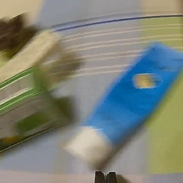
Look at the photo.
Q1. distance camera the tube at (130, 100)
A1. 18.1 centimetres, roughly.

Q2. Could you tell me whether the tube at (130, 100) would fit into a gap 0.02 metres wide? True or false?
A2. False.

